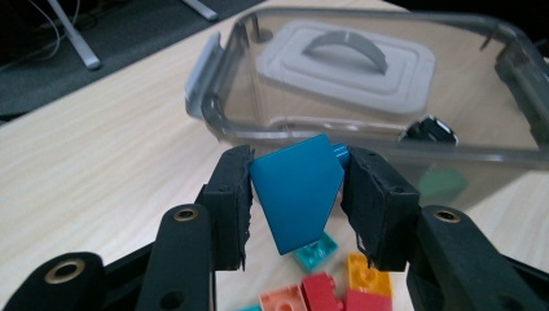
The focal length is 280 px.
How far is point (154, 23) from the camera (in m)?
1.778
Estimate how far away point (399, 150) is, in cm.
15.8
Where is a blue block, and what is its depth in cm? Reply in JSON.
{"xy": [295, 175], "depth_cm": 9.5}
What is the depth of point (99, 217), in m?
0.280
